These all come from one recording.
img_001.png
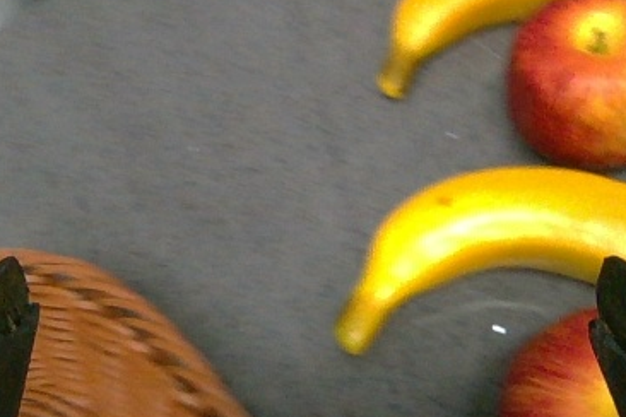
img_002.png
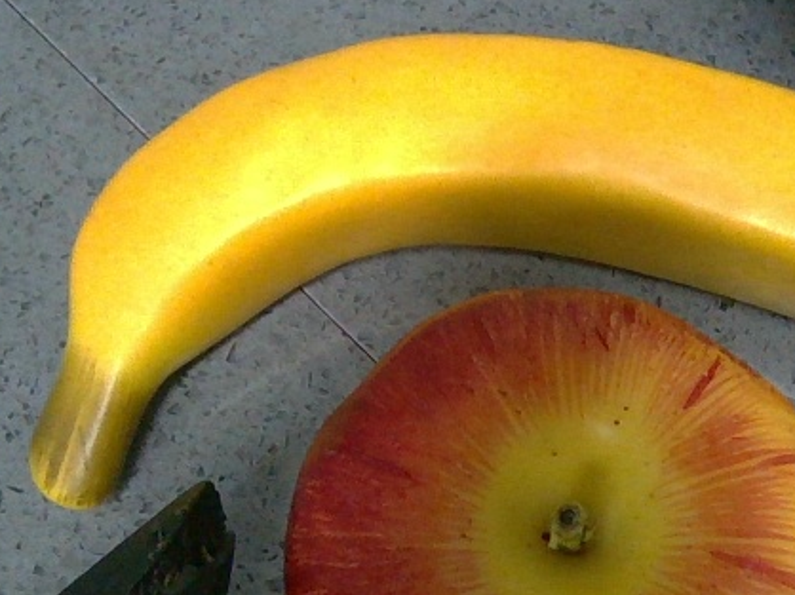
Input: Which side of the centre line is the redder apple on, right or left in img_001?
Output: right
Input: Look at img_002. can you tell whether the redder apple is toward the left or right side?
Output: right
